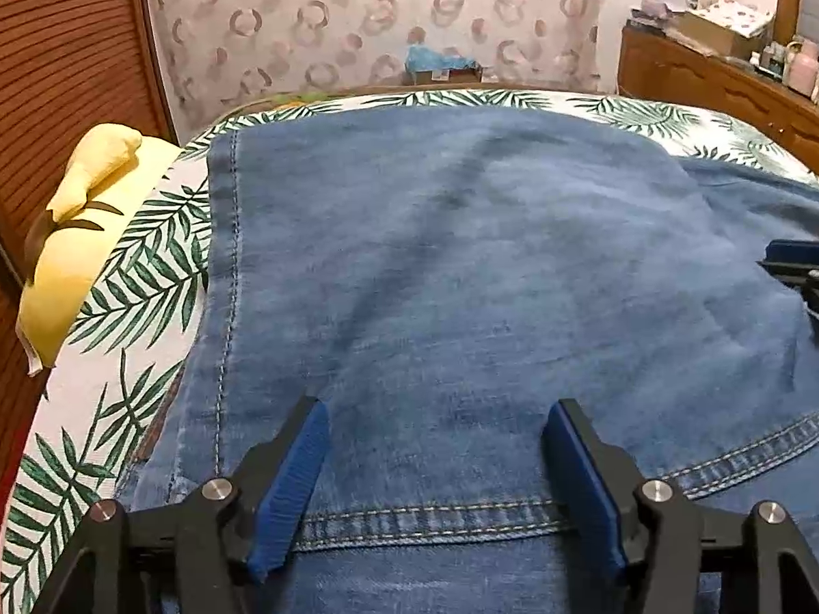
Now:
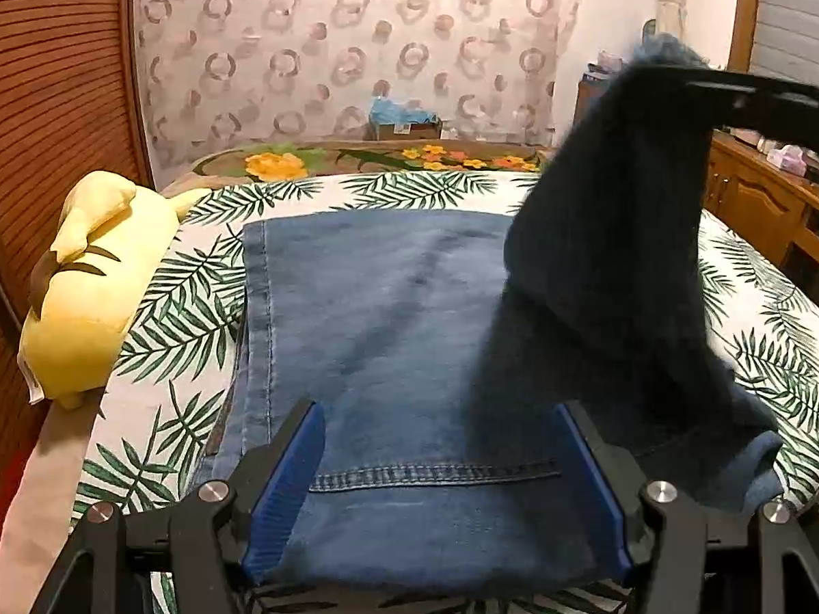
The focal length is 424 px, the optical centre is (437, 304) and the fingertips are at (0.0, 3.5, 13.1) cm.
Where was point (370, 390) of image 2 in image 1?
[376, 370]
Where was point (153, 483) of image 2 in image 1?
[87, 489]
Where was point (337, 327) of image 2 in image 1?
[333, 273]
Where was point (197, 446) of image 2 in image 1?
[138, 442]
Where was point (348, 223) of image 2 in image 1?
[357, 125]
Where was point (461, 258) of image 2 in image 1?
[517, 167]
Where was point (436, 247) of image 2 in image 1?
[480, 152]
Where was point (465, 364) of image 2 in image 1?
[524, 327]
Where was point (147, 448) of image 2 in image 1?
[86, 441]
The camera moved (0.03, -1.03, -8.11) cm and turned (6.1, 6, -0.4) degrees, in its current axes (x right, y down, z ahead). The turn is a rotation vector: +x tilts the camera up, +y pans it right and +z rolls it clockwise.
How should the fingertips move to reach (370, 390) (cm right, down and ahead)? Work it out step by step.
Match in image 1: (376, 370)
Lens distortion: small
With the camera's turn undone = (376, 370) rotated by (-6.1, -6, 0.4) degrees = (327, 419)
Shift in x = 327 - 370 = -43 px
Pixels from centre = 327 - 437 = -110 px
Depth = (focal length · move right - pixels from centre · move ahead) / shift = (424 · 0.03 - (-110) · (-8.11)) / (-43) = (12.72 - 892.1) / (-43) = -879.38 / (-43) = 20.5 cm
Right of the camera = (x - centre x) · depth / focal length = (370 - 437) · 20.5 / 424 = -3.2 cm
Down from the camera = (y - centre y) · depth / focal length = (390 - 304) · 20.5 / 424 = 4.2 cm
Offset = (right, down, depth) - fingertips = (-3.2, 4.2, 20.5) - (0.0, 3.5, 13.1) = (-3.2, 0.7, 7.4) cm
Between the fingers? no
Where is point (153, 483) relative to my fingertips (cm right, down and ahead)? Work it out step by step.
Match in image 1: (87, 489)
Lens distortion: too large to triangulate
Estimated depth ≈ 16.7 cm
Right of the camera ≈ -14.6 cm
Down from the camera ≈ 9.2 cm
Offset = (right, down, depth) - fingertips = (-14.6, 9.2, 16.7) - (0.0, 3.5, 13.1) = (-14.6, 5.7, 3.6) cm
Between the fingers? no
